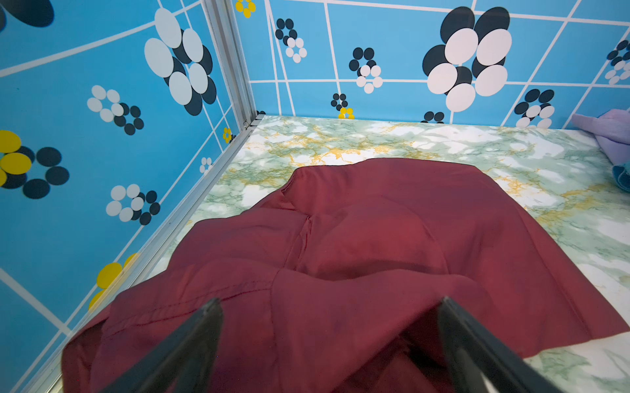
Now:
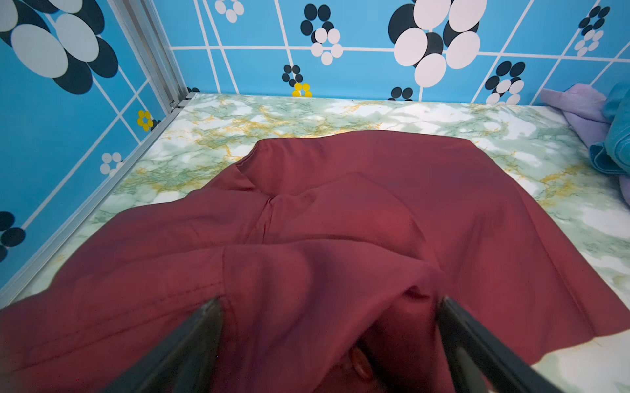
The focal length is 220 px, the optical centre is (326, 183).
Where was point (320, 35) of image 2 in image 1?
[364, 70]
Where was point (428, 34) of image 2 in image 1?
[458, 68]
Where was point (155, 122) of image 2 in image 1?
[232, 136]
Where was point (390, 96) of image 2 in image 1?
[423, 119]
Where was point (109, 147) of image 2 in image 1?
[205, 153]
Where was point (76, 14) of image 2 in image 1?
[199, 62]
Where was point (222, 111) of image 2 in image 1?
[285, 129]
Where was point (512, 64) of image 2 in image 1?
[540, 91]
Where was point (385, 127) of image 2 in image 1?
[416, 145]
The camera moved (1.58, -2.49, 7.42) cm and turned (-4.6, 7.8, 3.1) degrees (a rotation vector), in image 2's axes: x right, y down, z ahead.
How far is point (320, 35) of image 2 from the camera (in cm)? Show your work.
Match in image 1: (364, 70)
Lens distortion: small, but non-square pixels can throw off triangulation
Estimated depth ≈ 36.9 cm
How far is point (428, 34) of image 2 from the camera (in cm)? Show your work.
Match in image 1: (458, 68)
Lens distortion: small, but non-square pixels can throw off triangulation
Estimated depth ≈ 37.2 cm
